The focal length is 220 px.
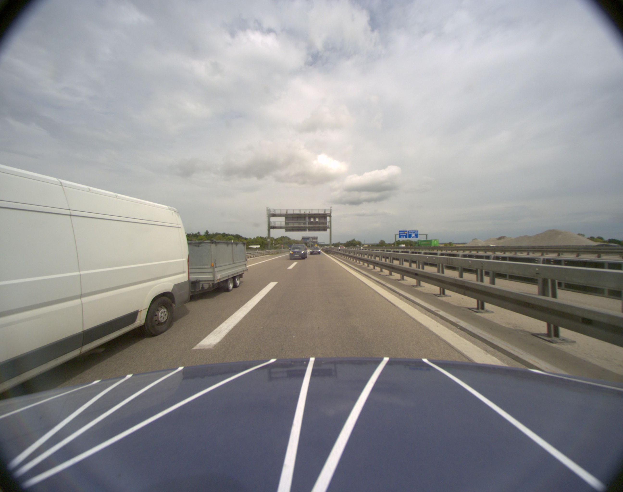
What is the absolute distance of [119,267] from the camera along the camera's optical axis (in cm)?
315

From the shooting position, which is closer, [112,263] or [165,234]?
[112,263]

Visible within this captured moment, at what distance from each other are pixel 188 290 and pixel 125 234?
1.82 metres

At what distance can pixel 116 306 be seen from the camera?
3.08 metres

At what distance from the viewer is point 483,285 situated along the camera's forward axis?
28.3 ft

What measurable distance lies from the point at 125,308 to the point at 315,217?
50.5 metres

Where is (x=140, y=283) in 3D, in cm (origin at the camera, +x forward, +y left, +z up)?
(352, 277, -56)

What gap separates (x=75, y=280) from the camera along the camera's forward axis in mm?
2579

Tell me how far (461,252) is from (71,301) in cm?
3915

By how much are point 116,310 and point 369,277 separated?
9427 mm

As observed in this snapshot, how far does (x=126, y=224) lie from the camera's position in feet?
11.2

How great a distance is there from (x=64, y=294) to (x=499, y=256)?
101 ft

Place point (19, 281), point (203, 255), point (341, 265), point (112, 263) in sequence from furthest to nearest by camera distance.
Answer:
point (341, 265) → point (203, 255) → point (112, 263) → point (19, 281)

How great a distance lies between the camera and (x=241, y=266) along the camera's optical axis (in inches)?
345

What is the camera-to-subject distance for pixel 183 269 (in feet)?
15.3

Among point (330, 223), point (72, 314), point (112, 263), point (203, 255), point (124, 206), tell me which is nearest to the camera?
point (72, 314)

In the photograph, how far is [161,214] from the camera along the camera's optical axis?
171 inches

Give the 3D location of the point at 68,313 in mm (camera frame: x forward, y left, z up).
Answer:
(2485, 2774, -742)

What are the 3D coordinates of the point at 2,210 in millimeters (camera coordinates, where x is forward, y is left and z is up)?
(2049, 2907, 351)

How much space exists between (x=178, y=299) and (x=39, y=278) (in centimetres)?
230

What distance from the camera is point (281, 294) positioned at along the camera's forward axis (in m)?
7.58

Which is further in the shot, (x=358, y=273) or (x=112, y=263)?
(x=358, y=273)

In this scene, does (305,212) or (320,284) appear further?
(305,212)
